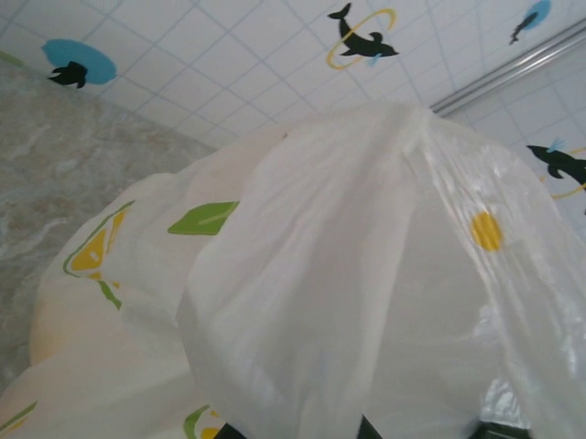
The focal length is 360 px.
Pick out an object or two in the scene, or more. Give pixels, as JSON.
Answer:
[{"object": "white film", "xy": [348, 256]}]

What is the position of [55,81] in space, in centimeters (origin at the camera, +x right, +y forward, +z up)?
(-32.2, 48.3, 19.0)

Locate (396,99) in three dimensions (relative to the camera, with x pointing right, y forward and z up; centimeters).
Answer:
(22.9, 77.8, 26.6)

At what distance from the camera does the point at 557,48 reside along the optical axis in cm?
75.5

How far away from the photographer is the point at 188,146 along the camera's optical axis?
64.0cm

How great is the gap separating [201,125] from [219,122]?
0.107ft

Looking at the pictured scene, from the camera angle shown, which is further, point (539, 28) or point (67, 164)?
point (539, 28)

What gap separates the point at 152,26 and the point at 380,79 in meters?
0.427

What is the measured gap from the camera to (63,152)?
1.399 feet

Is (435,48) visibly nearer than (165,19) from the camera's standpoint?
No

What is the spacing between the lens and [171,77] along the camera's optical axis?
1.769ft

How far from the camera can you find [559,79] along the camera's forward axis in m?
0.766

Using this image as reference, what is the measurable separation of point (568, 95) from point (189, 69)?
774 mm

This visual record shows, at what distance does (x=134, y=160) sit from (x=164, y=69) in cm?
14.1

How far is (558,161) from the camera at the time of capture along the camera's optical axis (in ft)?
2.427

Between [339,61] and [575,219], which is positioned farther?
[575,219]

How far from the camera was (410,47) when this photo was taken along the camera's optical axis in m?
0.640

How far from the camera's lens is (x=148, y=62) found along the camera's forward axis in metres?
0.503
